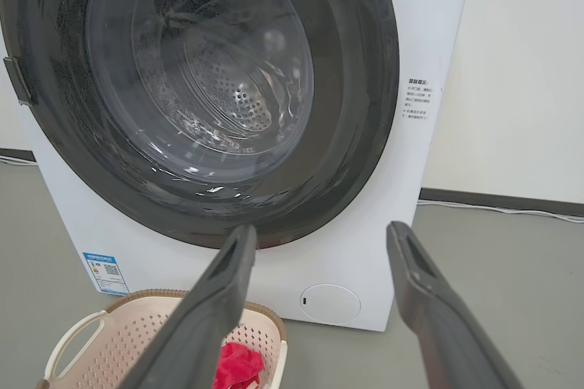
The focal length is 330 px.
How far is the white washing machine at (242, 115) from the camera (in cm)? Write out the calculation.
Actual size: about 55.9 cm
Edges: (15, 91), (431, 135)
Apparent size = sqrt((431 - 15)^2 + (135 - 91)^2) = 418 px
Distance = focal length * actual size / apparent size = 330 * 55.9 / 418 = 44.1 cm
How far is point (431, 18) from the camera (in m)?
0.35
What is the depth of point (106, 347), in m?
0.51
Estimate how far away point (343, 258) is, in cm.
55.3
